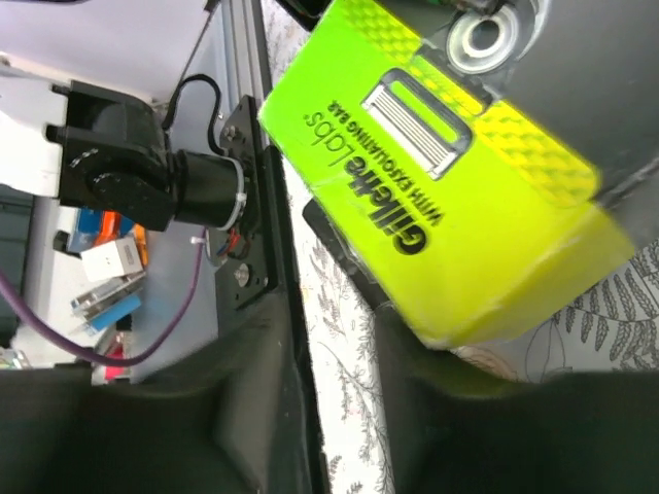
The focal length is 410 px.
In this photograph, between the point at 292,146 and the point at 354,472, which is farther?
the point at 354,472

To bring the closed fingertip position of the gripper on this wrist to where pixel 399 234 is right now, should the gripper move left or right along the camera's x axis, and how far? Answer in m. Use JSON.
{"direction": "right", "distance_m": 0.018}

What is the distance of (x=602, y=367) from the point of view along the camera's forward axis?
132mm

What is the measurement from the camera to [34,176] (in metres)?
0.257

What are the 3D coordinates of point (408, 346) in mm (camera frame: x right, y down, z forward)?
(18, 22, 94)

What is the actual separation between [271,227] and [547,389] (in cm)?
30.9

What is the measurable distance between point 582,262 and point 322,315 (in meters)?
0.184

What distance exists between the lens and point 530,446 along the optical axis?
0.037m

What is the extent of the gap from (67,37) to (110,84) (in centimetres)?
8.4

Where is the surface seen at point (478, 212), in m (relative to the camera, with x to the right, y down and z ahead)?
(0.032, -0.008, 0.087)

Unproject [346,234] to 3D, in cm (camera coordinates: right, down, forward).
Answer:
(0.4, -0.5, 10.7)

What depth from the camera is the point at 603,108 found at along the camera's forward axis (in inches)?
2.96

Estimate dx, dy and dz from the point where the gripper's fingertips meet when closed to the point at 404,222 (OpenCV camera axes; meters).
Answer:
(0.019, -0.026, -0.052)

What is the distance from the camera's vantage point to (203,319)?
42.8 centimetres

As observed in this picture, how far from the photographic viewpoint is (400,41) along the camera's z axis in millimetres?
103

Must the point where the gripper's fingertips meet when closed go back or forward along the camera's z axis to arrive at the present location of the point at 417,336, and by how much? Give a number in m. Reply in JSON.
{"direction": "back", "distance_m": 0.055}

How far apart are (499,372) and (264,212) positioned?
0.229 m

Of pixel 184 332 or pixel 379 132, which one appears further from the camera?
pixel 184 332

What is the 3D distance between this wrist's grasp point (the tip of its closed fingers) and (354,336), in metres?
0.090

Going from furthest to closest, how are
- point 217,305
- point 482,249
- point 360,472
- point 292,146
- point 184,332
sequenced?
point 184,332 > point 217,305 > point 360,472 > point 292,146 > point 482,249

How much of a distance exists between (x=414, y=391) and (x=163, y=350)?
52.8 centimetres

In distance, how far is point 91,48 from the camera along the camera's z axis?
543 mm

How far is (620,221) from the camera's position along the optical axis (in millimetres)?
81

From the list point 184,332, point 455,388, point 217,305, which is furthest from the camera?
point 184,332

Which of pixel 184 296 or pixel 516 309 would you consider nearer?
pixel 516 309

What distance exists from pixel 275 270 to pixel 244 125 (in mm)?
151

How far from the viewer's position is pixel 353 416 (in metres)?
0.225
